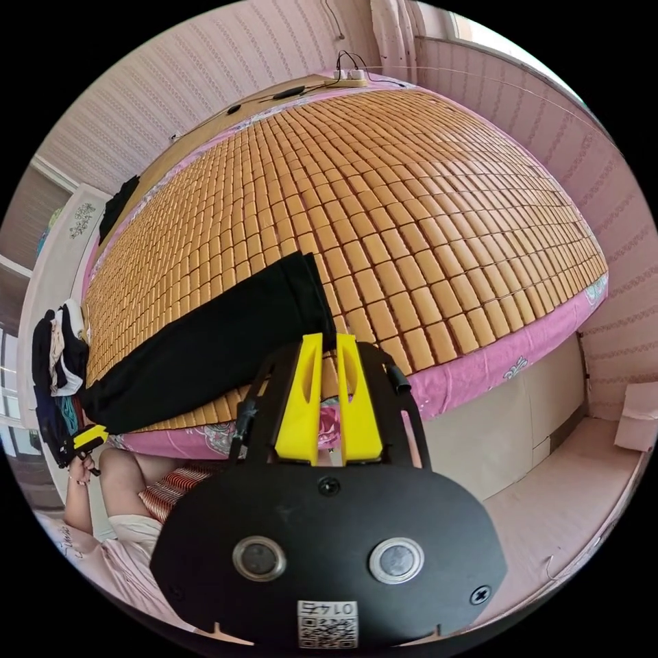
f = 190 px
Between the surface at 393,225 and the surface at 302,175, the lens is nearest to the surface at 393,225.
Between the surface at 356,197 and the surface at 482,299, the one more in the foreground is the surface at 482,299.
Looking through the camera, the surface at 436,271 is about 196 millimetres away.
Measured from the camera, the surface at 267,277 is 234 millimetres away.
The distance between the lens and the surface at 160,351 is 255 millimetres.
